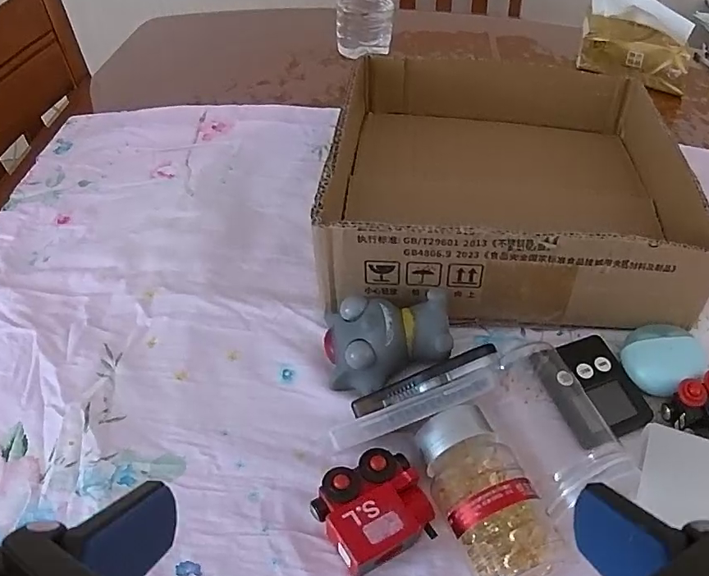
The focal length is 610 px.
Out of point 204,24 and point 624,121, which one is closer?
point 624,121

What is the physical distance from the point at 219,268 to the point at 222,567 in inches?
8.09

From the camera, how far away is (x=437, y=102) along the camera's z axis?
52.7 cm

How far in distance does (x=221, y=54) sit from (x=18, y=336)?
435 millimetres

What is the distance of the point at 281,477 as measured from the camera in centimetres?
30.9

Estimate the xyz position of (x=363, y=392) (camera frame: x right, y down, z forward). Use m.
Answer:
(0.005, 0.058, 0.339)

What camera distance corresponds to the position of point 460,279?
35.1cm

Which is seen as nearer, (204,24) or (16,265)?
(16,265)

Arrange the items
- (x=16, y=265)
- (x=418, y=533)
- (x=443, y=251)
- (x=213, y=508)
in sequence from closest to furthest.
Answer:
1. (x=418, y=533)
2. (x=213, y=508)
3. (x=443, y=251)
4. (x=16, y=265)

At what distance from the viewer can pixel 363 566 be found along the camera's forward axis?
0.844 ft

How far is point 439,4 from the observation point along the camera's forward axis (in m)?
1.284

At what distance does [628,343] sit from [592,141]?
0.238 m

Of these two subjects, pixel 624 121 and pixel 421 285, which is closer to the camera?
pixel 421 285

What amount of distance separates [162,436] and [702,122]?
616 millimetres

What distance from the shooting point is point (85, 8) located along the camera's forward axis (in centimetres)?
137.6

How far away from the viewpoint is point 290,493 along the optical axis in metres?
0.303

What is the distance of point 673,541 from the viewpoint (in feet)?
0.293

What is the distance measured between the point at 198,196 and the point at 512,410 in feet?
0.945

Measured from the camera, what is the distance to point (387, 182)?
1.512 feet

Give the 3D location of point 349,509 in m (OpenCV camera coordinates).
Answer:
(-0.003, 0.101, 0.267)

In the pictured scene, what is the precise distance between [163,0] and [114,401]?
52.90 inches

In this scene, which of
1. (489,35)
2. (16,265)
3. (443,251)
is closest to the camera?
(443,251)

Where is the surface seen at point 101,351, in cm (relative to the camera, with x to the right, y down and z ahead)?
(-16.0, 3.8, 36.2)
